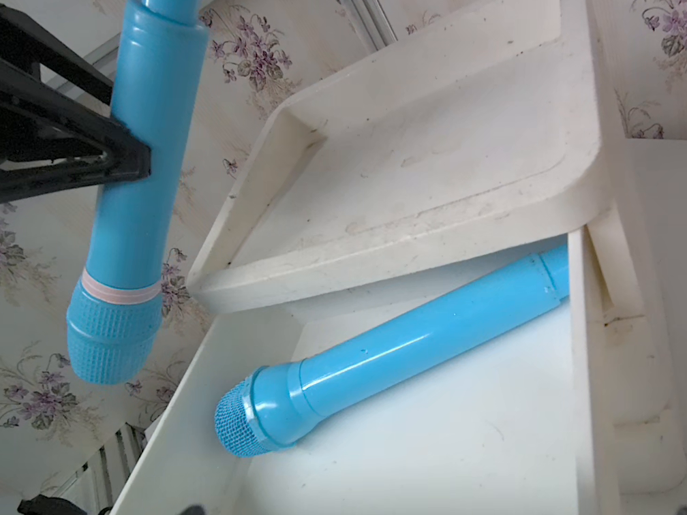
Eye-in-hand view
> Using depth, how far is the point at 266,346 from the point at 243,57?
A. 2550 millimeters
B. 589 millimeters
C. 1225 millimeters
B
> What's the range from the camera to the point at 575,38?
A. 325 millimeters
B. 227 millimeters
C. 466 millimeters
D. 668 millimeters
B
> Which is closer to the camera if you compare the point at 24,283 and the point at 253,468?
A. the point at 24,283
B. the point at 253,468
B
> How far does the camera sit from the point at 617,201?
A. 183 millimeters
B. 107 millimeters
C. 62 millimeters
A
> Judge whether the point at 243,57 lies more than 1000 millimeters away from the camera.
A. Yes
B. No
B
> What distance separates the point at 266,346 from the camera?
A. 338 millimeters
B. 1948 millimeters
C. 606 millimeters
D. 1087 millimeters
A
